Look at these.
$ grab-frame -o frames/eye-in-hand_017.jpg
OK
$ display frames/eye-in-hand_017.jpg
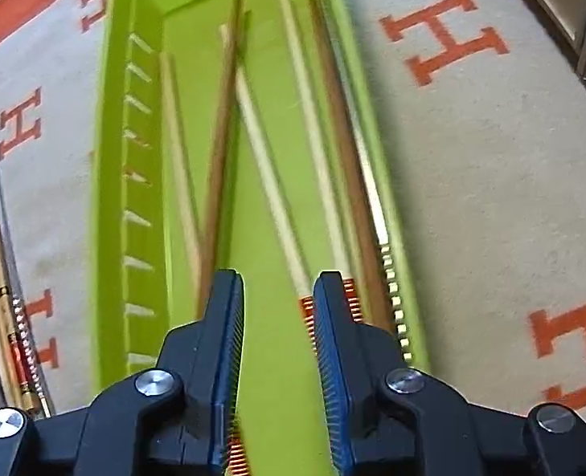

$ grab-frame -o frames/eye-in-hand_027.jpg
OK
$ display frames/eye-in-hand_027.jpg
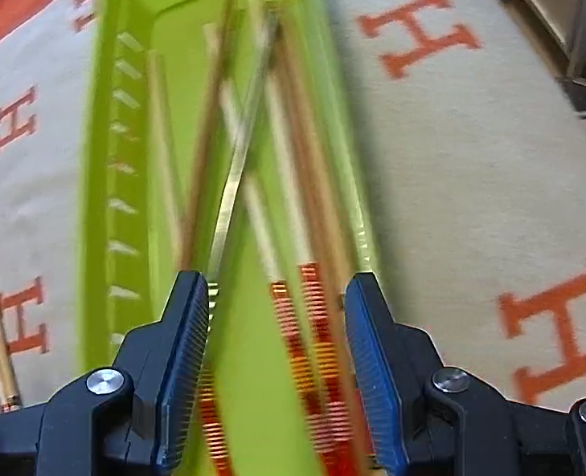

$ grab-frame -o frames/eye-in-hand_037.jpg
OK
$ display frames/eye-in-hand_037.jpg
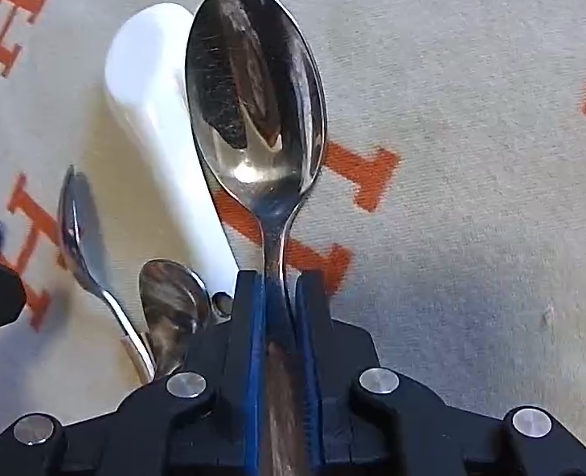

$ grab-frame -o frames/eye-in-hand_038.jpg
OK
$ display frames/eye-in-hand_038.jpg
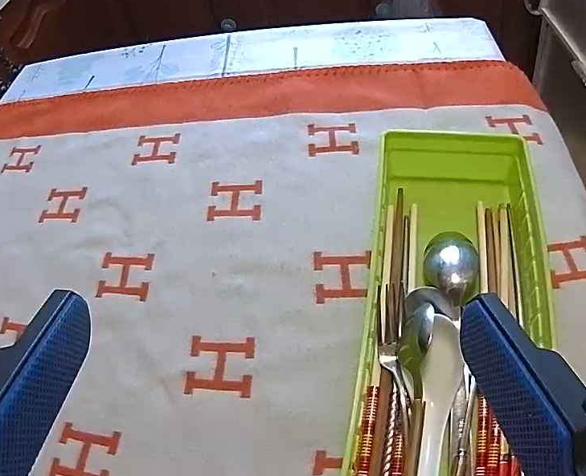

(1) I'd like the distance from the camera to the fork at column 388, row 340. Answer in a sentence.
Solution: The distance between the lens and the fork at column 388, row 340 is 34.5 centimeters.
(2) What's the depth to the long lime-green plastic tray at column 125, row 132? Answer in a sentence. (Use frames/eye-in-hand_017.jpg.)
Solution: The long lime-green plastic tray at column 125, row 132 lies at roughly 21.6 centimeters from the camera.
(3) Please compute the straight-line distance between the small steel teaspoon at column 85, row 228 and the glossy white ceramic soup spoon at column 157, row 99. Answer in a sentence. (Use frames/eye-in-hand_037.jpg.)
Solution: A string stretched from the small steel teaspoon at column 85, row 228 to the glossy white ceramic soup spoon at column 157, row 99 would measure 5.6 centimeters.
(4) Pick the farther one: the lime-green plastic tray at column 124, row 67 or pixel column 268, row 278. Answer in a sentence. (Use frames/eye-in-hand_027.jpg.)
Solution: Of the lime-green plastic tray at column 124, row 67 and pixel column 268, row 278, the one farther from the camera is the lime-green plastic tray at column 124, row 67.
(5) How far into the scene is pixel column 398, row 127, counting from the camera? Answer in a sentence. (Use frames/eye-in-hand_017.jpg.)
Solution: The estimated depth of pixel column 398, row 127 from the camera is 20.2 centimeters.
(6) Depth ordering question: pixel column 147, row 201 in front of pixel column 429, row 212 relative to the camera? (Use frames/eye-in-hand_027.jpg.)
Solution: No.
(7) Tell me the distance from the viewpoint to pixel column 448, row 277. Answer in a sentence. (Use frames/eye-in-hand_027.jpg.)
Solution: The camera sees pixel column 448, row 277 at a depth of 18.3 centimeters.
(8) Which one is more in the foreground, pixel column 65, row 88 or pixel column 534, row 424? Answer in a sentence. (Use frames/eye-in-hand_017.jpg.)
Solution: Checking pixel column 65, row 88 against pixel column 534, row 424, the one with less depth is pixel column 534, row 424.
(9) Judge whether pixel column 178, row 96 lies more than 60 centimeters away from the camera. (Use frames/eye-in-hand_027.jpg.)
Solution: No.
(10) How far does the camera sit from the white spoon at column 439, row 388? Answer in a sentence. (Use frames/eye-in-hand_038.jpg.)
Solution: The estimated depth of the white spoon at column 439, row 388 from the camera is 31.5 centimeters.
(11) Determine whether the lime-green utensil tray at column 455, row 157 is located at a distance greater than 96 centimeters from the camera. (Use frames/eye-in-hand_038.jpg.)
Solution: No.
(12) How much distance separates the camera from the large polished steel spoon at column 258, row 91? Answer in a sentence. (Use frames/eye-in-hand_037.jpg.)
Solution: In camera coordinates, the large polished steel spoon at column 258, row 91 has a depth of 12.6 centimeters.
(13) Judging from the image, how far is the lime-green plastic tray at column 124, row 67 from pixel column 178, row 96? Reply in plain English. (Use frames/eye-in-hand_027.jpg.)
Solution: Straight-line distance, the lime-green plastic tray at column 124, row 67 to pixel column 178, row 96: 3.4 centimeters.
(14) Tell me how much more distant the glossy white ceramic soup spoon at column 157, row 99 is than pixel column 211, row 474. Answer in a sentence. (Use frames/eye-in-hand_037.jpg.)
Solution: The distance from the camera to the glossy white ceramic soup spoon at column 157, row 99 exceeds that to pixel column 211, row 474 by 6.8 centimeters.
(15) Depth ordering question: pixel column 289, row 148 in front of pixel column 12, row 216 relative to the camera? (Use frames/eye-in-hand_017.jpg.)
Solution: Yes.
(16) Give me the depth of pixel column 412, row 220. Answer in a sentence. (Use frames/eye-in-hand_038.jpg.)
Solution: The z-distance from the camera to pixel column 412, row 220 is 40.6 centimeters.
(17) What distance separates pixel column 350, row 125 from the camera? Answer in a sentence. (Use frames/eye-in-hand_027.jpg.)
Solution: From the lens, pixel column 350, row 125 is about 21.4 centimeters away.
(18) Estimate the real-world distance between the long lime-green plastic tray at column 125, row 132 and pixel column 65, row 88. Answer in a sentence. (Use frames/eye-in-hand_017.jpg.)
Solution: distance from the long lime-green plastic tray at column 125, row 132 to pixel column 65, row 88 is roughly 11.4 centimeters
